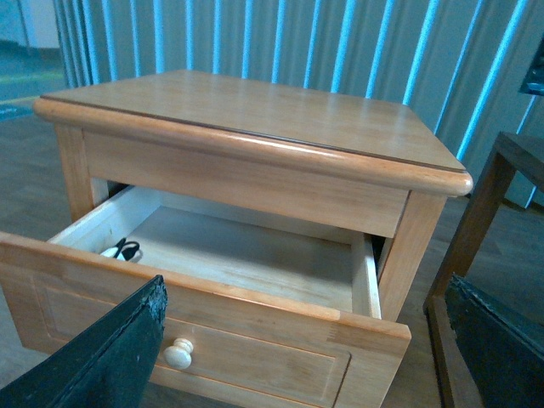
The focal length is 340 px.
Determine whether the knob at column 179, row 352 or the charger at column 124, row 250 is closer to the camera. The knob
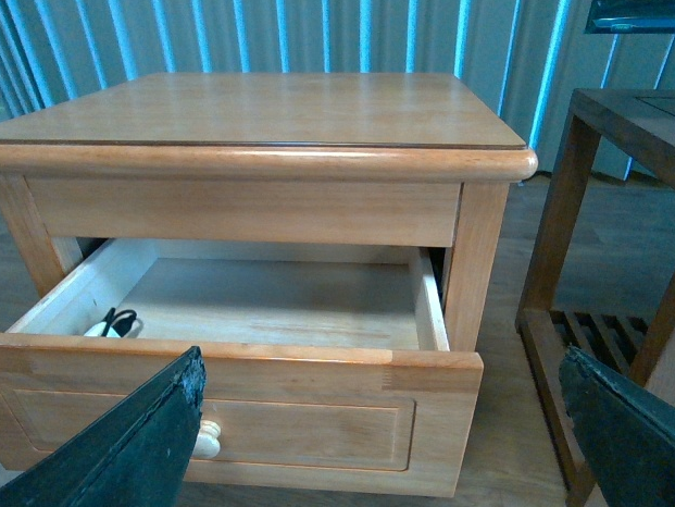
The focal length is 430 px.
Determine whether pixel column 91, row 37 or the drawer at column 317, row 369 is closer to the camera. The drawer at column 317, row 369
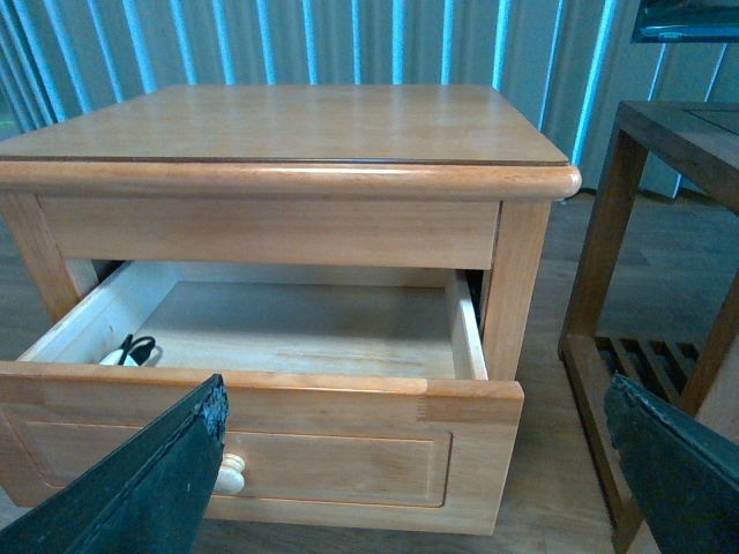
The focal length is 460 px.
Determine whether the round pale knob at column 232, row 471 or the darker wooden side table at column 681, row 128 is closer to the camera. The round pale knob
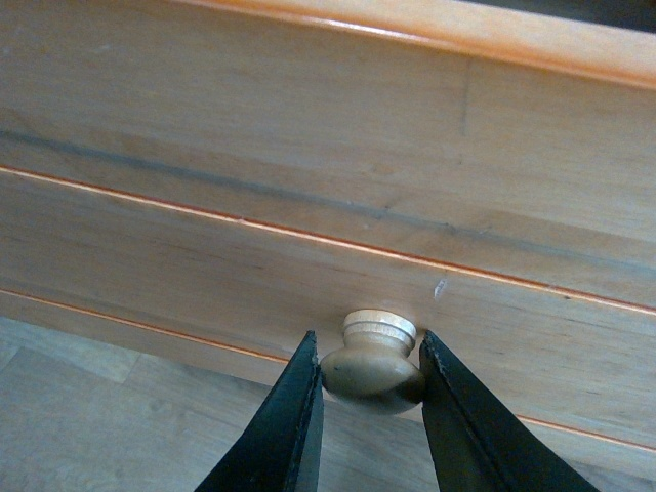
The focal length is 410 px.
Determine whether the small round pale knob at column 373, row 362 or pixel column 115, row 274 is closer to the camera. The small round pale knob at column 373, row 362
